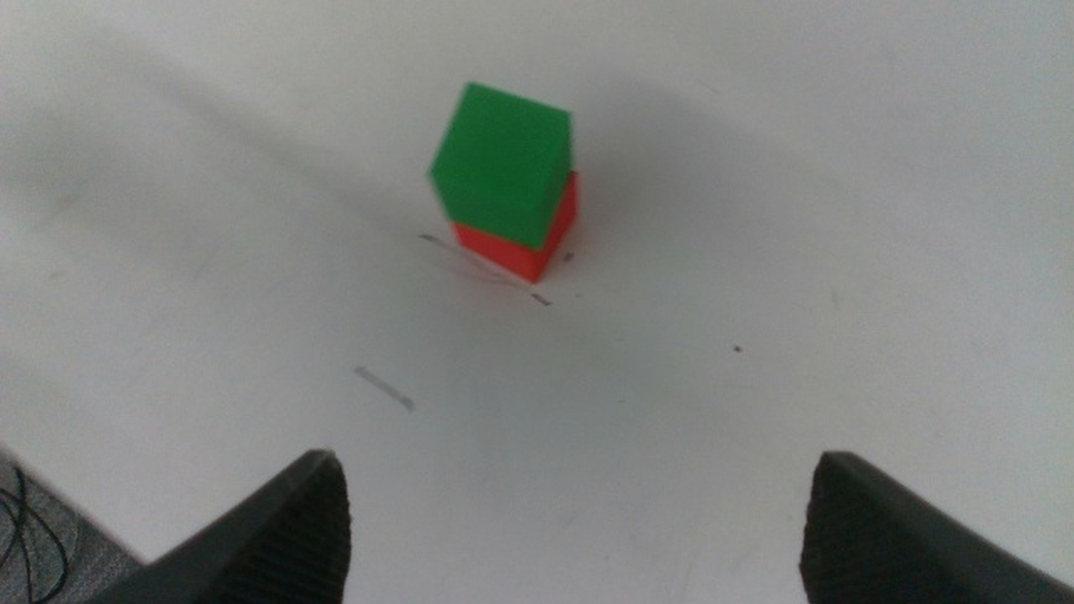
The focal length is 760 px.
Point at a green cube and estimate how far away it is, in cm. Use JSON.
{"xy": [500, 166], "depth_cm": 33.3}
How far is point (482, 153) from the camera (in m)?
0.335
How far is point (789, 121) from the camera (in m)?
0.447
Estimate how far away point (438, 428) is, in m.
0.398
